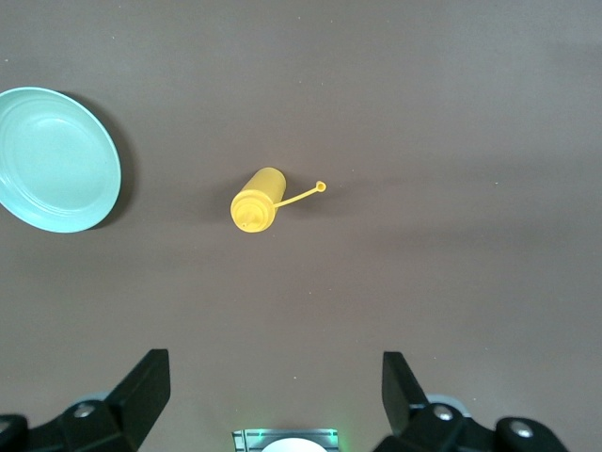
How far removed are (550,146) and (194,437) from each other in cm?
77.2

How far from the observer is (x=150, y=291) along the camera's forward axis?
58.5 centimetres

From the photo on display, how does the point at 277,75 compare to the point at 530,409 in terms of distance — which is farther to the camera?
the point at 530,409

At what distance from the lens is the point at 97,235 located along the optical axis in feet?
1.823

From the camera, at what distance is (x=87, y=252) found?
1.858 feet

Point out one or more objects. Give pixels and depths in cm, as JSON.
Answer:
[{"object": "mint plate", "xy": [56, 158], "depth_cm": 51.1}, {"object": "yellow bottle", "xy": [257, 204], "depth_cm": 37.8}]

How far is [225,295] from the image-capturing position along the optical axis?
1.908 feet

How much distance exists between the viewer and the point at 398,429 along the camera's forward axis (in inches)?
4.71

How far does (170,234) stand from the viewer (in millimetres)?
550

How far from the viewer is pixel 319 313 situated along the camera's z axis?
0.586 metres

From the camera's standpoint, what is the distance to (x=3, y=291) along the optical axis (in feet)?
1.953

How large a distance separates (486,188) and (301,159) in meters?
0.263

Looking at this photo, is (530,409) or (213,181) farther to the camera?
(530,409)

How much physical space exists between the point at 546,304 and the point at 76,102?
0.739 meters

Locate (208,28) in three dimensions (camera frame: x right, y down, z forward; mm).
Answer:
(-119, -249, 453)

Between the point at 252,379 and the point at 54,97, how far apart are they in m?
0.523

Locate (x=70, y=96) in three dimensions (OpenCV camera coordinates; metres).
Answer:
(-0.315, -0.177, 0.487)
